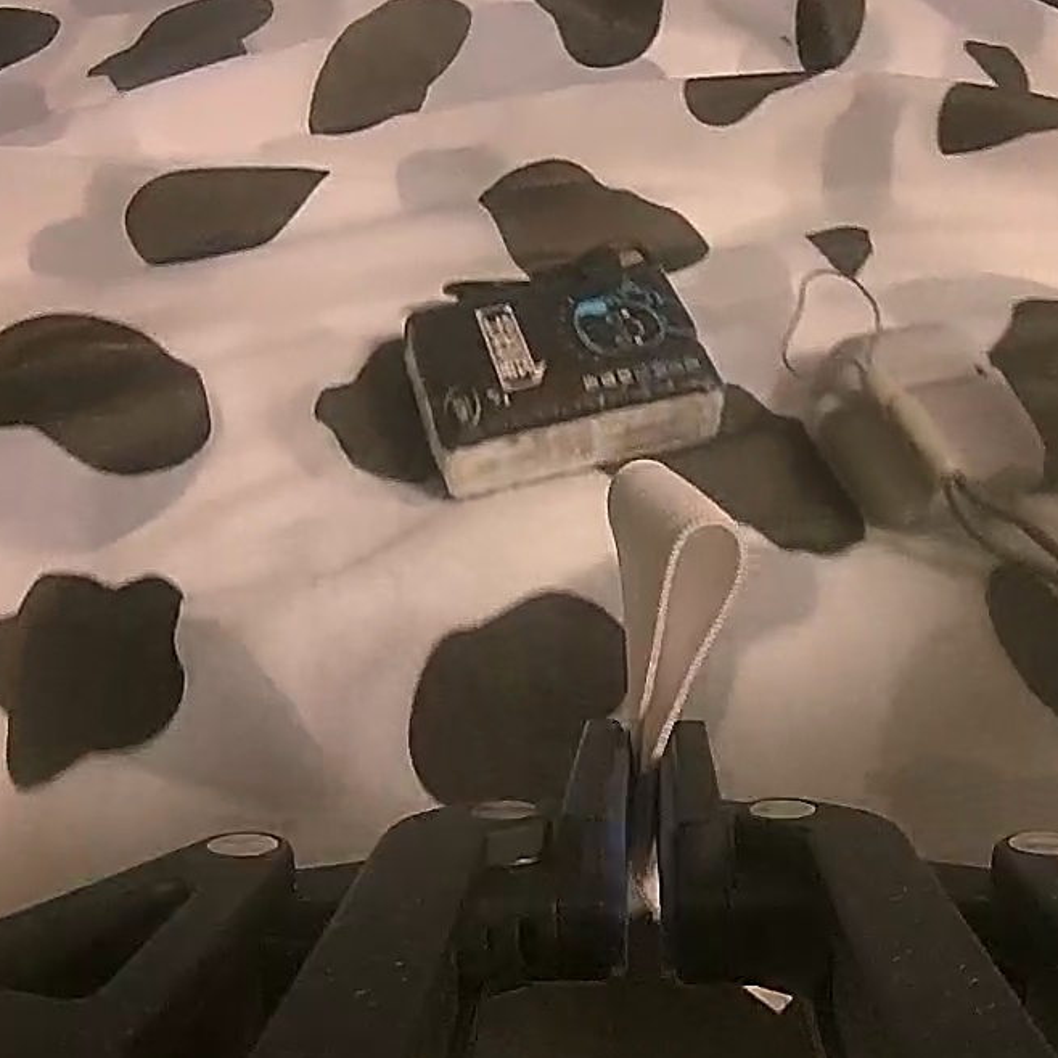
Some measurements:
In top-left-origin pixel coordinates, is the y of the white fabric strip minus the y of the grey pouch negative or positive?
positive

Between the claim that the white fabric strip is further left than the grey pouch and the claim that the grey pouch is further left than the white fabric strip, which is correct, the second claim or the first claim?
the first claim

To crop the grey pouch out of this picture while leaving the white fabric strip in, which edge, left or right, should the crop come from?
right

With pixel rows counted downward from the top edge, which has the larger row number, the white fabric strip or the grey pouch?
the white fabric strip

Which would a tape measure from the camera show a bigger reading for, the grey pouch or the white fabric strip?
the grey pouch

